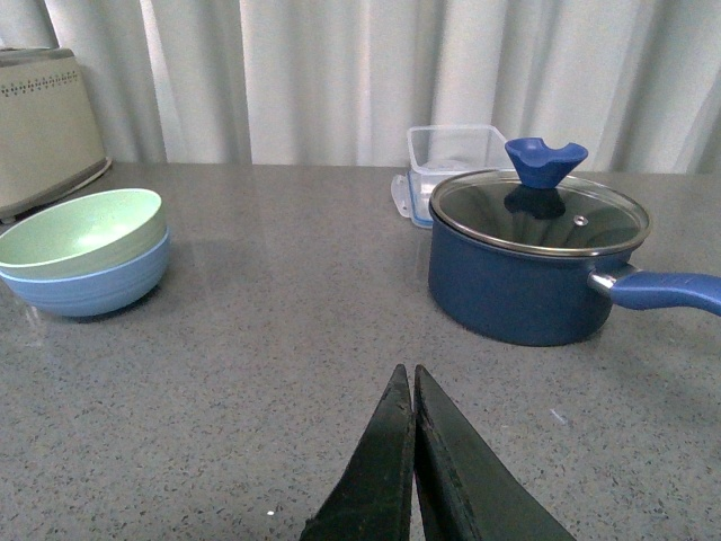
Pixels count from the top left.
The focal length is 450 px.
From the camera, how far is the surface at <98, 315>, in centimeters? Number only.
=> 39.2
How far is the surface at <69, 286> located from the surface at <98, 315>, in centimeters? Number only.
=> 6.1
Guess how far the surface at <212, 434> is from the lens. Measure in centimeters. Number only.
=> 28.3
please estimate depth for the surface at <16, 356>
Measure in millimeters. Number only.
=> 345
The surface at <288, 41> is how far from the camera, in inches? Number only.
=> 26.1
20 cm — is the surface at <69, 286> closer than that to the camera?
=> No
